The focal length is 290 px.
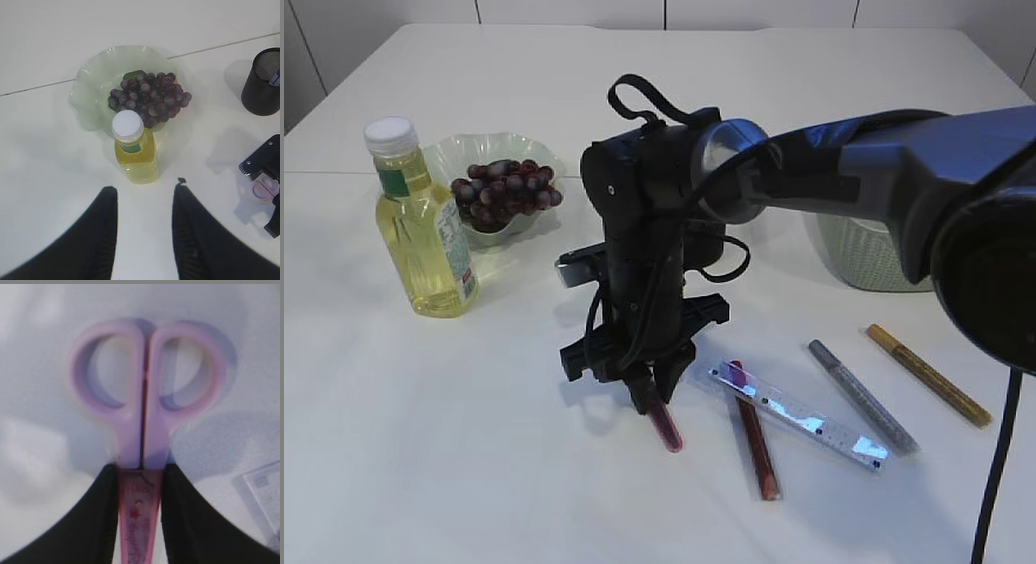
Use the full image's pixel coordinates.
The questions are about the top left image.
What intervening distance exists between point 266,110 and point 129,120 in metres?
0.311

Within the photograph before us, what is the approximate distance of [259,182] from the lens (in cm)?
51.0

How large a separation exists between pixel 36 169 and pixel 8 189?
6.4 cm

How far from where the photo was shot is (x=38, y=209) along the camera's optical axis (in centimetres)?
55.1

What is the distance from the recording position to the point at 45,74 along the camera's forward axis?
67.4cm

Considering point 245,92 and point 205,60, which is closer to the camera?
point 245,92

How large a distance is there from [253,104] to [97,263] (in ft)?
1.743

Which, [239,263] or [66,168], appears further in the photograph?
[66,168]

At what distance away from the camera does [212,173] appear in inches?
20.96

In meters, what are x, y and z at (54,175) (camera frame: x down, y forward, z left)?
(0.070, 0.573, 0.170)

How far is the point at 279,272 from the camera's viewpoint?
0.215ft

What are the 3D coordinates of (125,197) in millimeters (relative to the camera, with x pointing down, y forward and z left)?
(108, 537, 27)

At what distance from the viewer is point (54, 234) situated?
530 millimetres

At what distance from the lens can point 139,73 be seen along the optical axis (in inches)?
22.46

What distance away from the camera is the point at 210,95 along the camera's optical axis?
1.955ft

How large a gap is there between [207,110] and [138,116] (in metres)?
0.259

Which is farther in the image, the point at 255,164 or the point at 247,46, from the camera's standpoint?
the point at 247,46
